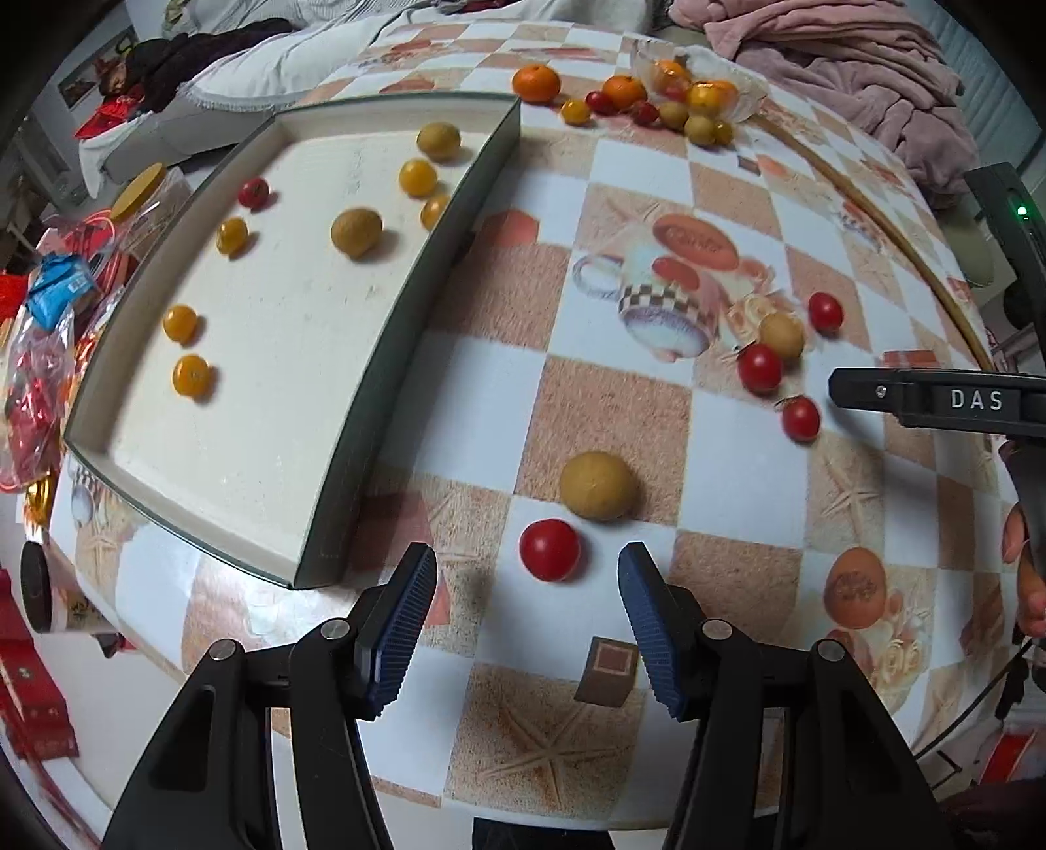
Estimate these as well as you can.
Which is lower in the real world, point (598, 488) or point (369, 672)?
Point (598, 488).
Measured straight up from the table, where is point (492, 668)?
0.0 cm.
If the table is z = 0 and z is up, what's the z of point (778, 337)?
1.9 cm.
